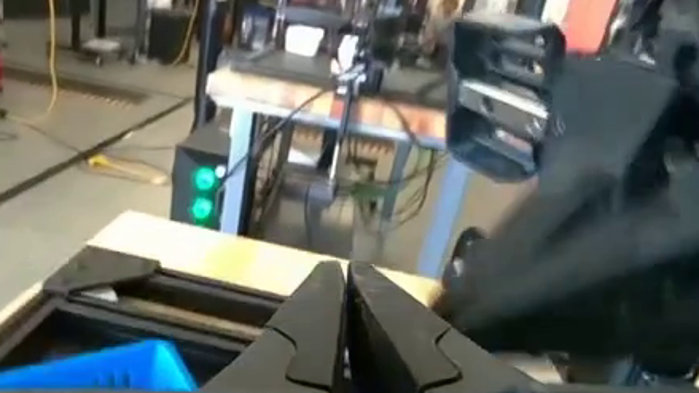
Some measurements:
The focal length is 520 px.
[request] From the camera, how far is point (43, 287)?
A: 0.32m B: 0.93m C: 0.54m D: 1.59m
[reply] A
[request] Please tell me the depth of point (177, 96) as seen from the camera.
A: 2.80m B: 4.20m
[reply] B
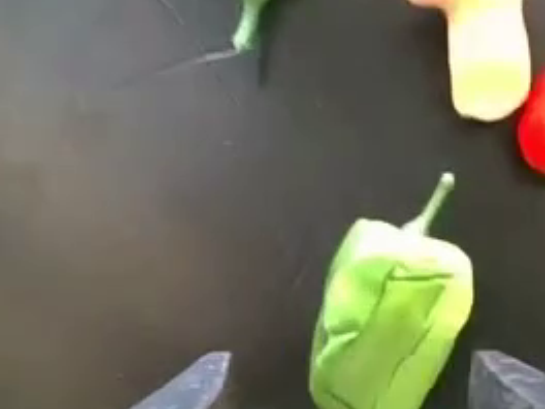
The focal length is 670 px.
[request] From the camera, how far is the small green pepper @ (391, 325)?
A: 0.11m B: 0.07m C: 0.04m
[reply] A
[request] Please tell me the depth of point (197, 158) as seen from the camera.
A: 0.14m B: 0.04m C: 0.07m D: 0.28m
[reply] A
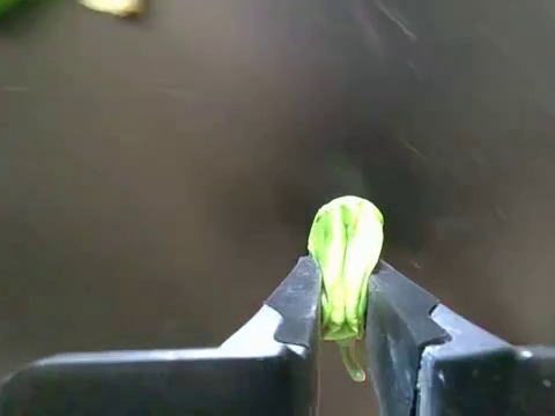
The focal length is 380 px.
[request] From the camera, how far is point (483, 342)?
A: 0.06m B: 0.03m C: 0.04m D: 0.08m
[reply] A
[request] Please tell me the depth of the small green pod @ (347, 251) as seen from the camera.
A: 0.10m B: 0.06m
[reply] A
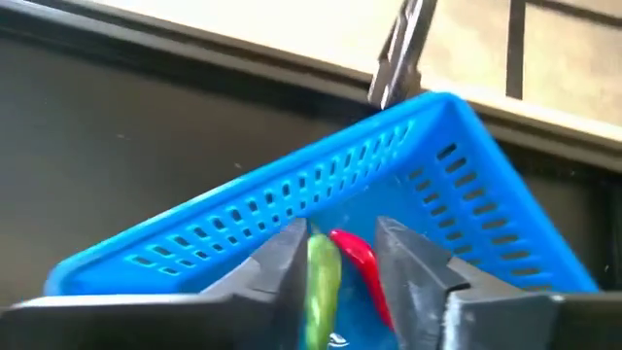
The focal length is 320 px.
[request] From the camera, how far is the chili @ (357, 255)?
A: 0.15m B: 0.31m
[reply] A
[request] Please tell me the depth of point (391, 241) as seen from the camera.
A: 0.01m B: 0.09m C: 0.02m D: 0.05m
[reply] B
